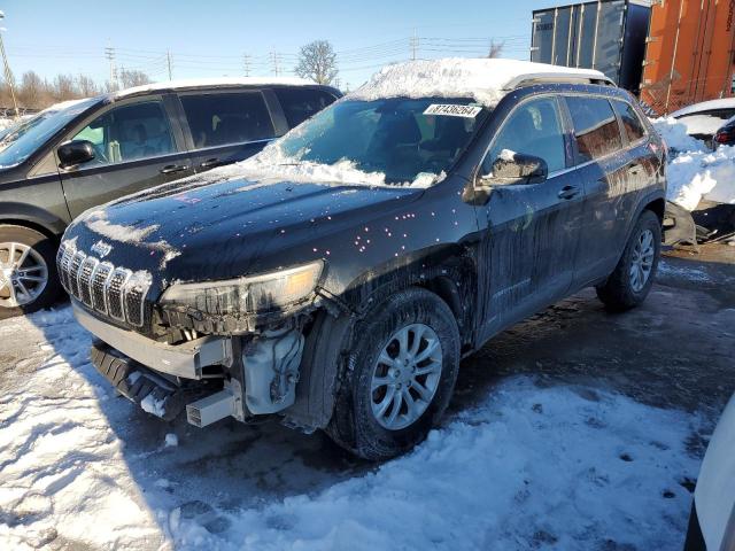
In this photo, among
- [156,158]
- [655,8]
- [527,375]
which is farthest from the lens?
[655,8]

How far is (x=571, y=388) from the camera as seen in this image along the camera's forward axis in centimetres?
357

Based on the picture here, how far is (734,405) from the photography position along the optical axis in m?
1.59

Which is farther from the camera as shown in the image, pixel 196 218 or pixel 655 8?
pixel 655 8

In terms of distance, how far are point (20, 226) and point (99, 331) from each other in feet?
9.10

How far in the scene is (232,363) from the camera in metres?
2.40

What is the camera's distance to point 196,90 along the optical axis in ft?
18.9

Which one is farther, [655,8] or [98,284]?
[655,8]

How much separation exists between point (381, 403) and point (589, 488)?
1.04 m

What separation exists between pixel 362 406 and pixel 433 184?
1193mm

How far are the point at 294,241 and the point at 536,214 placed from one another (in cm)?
169

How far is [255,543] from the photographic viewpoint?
7.63 ft

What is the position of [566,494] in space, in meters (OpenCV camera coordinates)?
(0.92, 1.00, 2.61)

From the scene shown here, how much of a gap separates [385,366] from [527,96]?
1.91 metres

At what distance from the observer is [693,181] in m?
7.16

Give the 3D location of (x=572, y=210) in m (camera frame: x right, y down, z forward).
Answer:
(1.34, -0.42, 3.72)

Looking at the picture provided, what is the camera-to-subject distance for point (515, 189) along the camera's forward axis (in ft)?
10.8

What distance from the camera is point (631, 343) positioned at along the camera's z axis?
169 inches

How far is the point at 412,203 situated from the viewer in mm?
2797

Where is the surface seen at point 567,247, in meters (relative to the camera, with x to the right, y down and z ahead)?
(1.33, -0.19, 3.77)

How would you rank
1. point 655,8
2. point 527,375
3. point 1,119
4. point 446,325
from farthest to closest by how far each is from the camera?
point 1,119 → point 655,8 → point 527,375 → point 446,325

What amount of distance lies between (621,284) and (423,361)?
2513mm

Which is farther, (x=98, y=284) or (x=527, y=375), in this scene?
(x=527, y=375)
